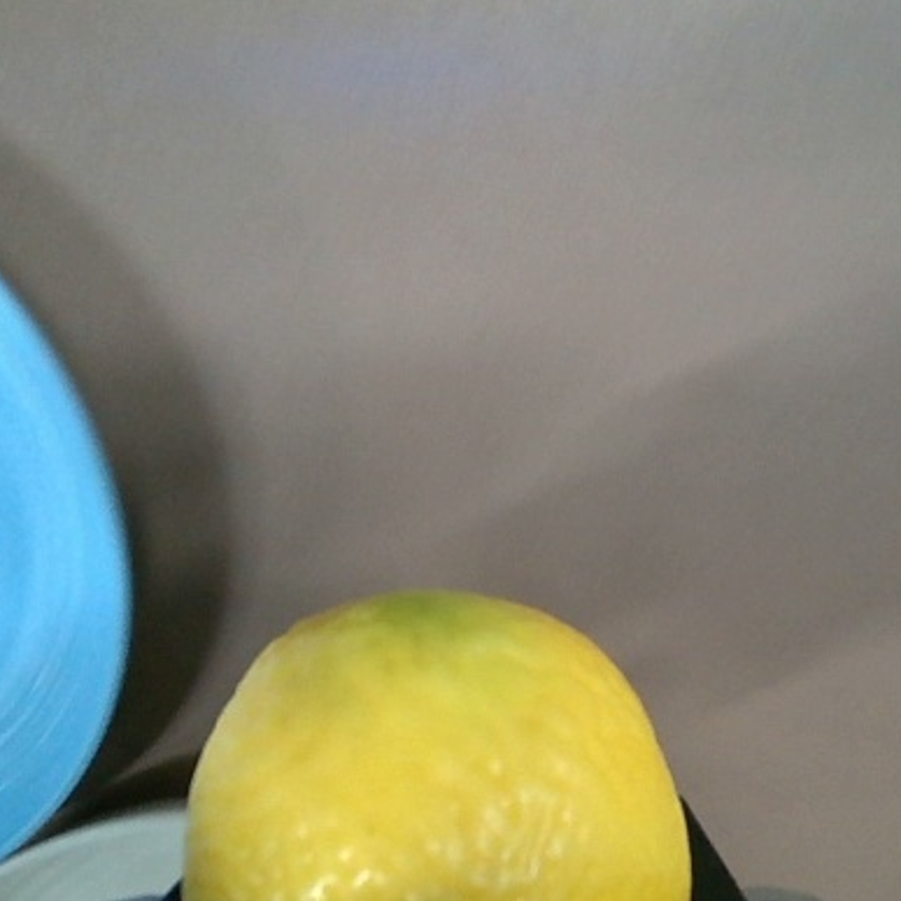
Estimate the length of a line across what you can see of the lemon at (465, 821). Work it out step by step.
True span ≈ 6.4 cm
Endpoints: (189, 821), (683, 821)
Span in pixels = 683 − 189 = 494 px
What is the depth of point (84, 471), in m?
0.201
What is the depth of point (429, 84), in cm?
18.2
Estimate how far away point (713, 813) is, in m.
0.254
